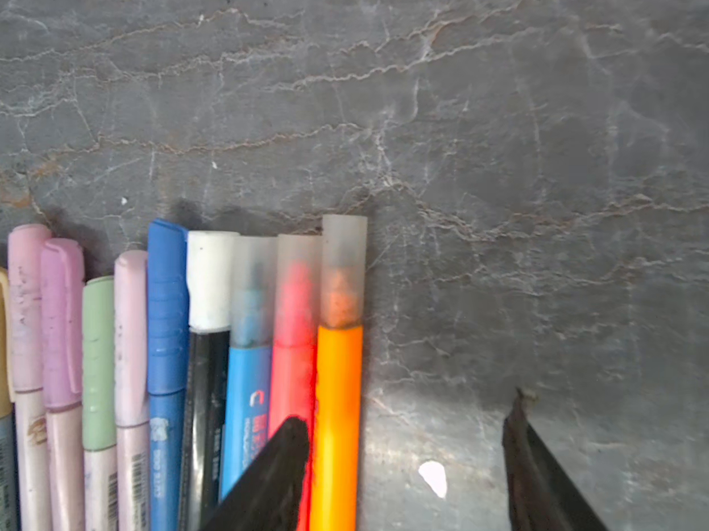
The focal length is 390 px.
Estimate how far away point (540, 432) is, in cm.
12.9
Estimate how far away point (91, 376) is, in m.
0.140
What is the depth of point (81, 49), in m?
0.155
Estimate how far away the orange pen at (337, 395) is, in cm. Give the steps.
Actual span ~ 1.5 cm
Endpoints: (315, 394), (360, 396)
Span in pixels = sqrt((360 - 315)**2 + (396 - 394)**2) = 45 px
Distance = focal length * actual span / span in pixels = 390 * 1.5 / 45 = 13.0 cm
